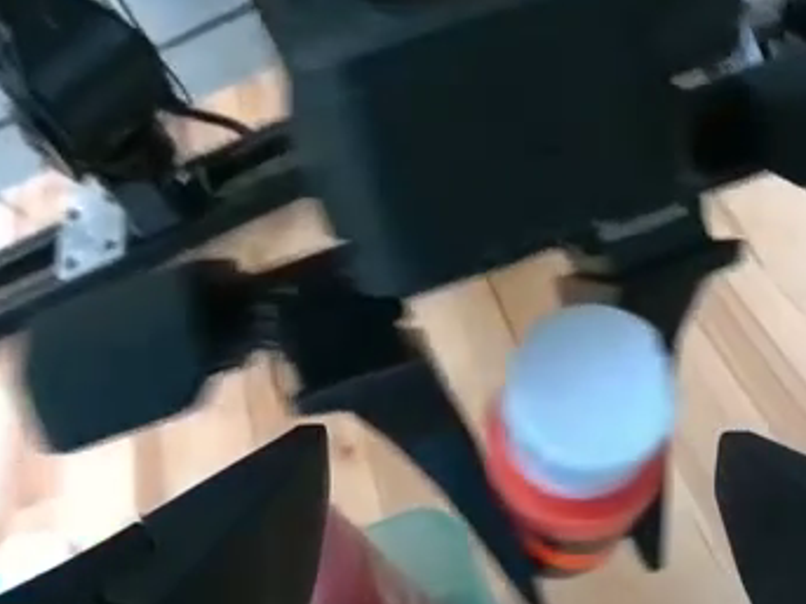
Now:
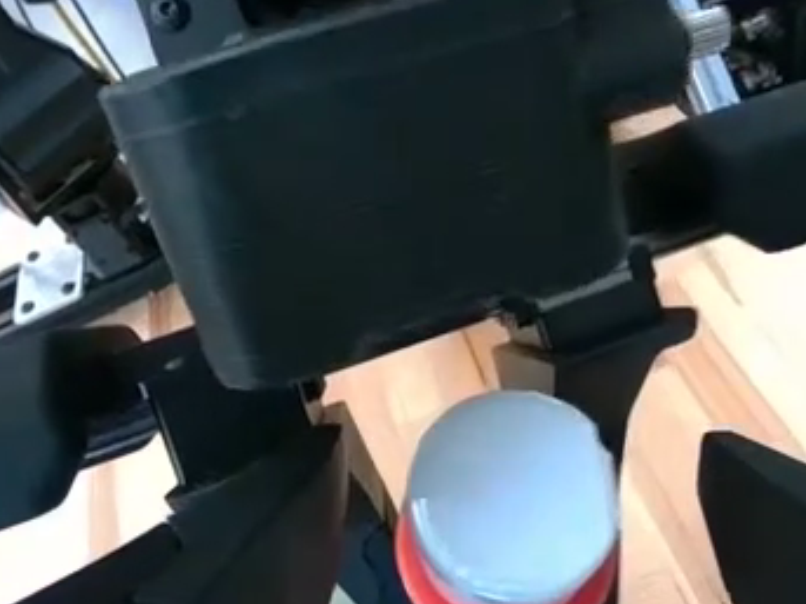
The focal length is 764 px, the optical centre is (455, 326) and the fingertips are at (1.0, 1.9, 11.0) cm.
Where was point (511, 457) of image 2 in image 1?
[586, 357]
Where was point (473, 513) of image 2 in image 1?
[554, 402]
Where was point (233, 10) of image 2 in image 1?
out of view
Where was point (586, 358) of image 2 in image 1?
[644, 281]
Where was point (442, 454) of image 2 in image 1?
[531, 354]
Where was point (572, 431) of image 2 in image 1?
[636, 335]
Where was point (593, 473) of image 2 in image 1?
[652, 372]
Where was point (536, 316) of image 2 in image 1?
[602, 246]
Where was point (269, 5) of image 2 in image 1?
out of view
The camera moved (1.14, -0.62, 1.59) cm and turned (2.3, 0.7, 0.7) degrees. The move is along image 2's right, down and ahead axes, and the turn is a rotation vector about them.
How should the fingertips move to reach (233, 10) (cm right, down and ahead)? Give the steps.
Match in image 1: out of view, so can't triangulate
Depth by eye ≈ 12.3 cm
Right of the camera = (x - centre x) * depth / focal length = (233 - 455) * 12.3 / 764 = -3.6 cm
Down from the camera = (y - centre y) * depth / focal length = (10 - 326) * 12.3 / 764 = -5.1 cm
Offset = (right, down, depth) - fingertips = (-3.6, -5.1, 12.3) - (1.0, 1.9, 11.0) = (-4.6, -7.0, 1.3) cm
Between the fingers? no
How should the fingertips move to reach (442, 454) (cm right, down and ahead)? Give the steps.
Match in image 1: (531, 354)
Lens distortion: small
With the camera's turn undone = (531, 354) rotated by (-2.3, -0.7, -0.7) degrees = (522, 384)
Parallax in x = 522 - 442 = 80 px
Pixels from centre = 522 - 455 = 67 px
Depth = (focal length * move right - pixels from centre * move ahead) / parallax = (764 * 1.14 - 67 * 1.59) / 80 = (870.96 - 106.53) / 80 = 764.43 / 80 = 9.6 cm
Right of the camera = (x - centre x) * depth / focal length = (442 - 455) * 9.6 / 764 = -0.2 cm
Down from the camera = (y - centre y) * depth / focal length = (454 - 326) * 9.6 / 764 = 1.6 cm
Offset = (right, down, depth) - fingertips = (-0.2, 1.6, 9.6) - (1.0, 1.9, 11.0) = (-1.2, -0.3, -1.4) cm
Between the fingers? yes
